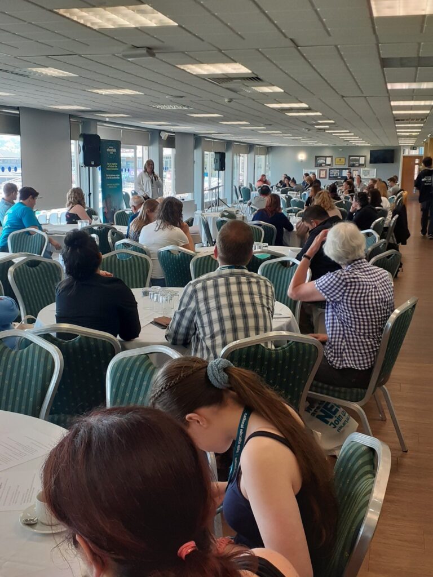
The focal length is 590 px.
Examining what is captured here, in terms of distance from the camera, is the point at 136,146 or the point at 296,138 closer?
the point at 136,146

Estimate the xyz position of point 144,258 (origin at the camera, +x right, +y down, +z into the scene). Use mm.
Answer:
(-588, -247, 4809)

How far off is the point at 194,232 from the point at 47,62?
17.8ft

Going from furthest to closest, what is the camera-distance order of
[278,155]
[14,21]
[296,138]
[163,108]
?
[278,155], [296,138], [163,108], [14,21]

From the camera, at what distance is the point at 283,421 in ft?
4.66

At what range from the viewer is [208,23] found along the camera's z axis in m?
4.70

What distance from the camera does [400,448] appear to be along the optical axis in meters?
3.41

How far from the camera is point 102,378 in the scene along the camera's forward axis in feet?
8.68

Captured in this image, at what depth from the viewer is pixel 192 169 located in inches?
840

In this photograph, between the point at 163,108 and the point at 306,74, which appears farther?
the point at 163,108

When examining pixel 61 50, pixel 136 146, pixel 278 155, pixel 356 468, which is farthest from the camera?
pixel 278 155

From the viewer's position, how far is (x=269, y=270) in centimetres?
462

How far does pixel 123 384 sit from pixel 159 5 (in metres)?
3.10

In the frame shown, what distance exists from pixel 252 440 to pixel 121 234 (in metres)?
5.95

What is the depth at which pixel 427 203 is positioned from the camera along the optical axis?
13.8 m

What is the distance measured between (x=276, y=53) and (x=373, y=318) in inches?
151

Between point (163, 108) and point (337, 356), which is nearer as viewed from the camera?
point (337, 356)

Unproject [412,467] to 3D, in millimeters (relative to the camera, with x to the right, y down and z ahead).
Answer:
(1067, 978, 3203)

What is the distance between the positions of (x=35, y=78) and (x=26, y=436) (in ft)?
22.9

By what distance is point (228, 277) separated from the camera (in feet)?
9.10

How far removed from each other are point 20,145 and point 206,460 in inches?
503

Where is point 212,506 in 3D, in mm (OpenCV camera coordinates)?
(-6, 319, 857)

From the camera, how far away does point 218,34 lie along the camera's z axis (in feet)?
16.7
